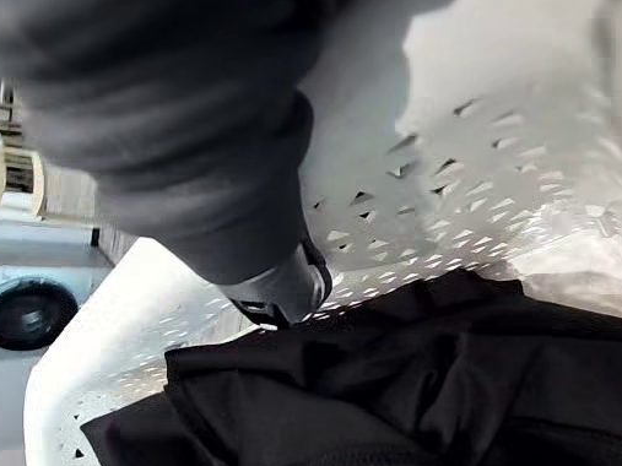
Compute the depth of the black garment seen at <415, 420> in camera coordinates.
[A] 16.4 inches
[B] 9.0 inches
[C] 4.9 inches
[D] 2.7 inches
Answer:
[C] 4.9 inches
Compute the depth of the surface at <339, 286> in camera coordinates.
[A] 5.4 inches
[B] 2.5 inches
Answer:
[A] 5.4 inches
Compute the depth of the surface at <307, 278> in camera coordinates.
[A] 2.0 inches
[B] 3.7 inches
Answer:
[B] 3.7 inches
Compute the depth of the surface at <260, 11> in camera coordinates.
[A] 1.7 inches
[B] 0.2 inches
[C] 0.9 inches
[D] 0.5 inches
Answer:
[A] 1.7 inches
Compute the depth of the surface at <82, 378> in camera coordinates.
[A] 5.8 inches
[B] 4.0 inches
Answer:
[A] 5.8 inches
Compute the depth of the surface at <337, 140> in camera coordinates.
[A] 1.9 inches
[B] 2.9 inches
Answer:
[B] 2.9 inches
